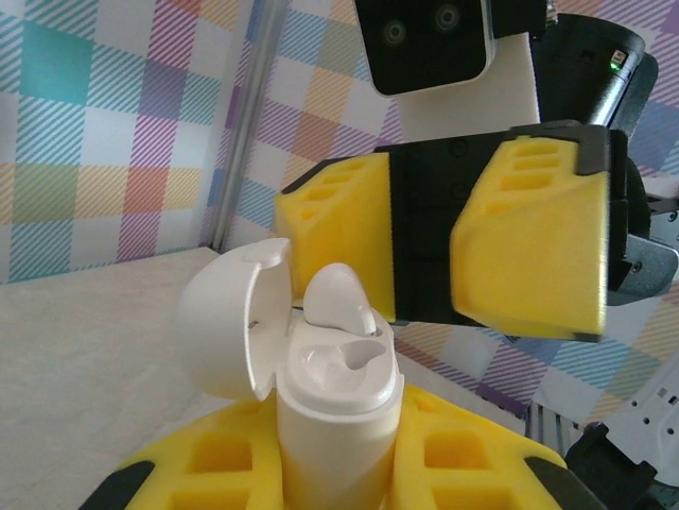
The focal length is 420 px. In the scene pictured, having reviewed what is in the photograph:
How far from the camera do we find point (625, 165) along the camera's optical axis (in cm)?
13.1

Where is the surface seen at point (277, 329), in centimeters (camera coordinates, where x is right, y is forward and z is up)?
(-1.2, 8.7, -1.5)

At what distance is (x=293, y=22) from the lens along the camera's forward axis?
0.827 meters

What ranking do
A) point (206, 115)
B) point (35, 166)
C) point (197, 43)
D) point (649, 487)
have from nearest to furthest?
point (649, 487) → point (35, 166) → point (197, 43) → point (206, 115)

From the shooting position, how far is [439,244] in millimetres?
154

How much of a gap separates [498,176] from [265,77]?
2.836 ft

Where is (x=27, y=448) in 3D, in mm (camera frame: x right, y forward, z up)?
(-273, 368, -171)

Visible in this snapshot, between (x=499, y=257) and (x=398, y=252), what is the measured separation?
0.234 ft

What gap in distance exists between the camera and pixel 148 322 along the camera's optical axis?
1.958 feet

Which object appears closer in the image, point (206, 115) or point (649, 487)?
point (649, 487)

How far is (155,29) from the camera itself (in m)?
0.644

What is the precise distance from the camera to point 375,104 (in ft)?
2.578

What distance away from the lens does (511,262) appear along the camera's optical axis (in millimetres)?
76

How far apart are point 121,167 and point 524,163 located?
0.725 m

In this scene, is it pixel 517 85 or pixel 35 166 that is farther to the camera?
pixel 35 166

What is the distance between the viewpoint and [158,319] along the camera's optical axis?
614 mm

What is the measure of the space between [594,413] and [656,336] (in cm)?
16.5
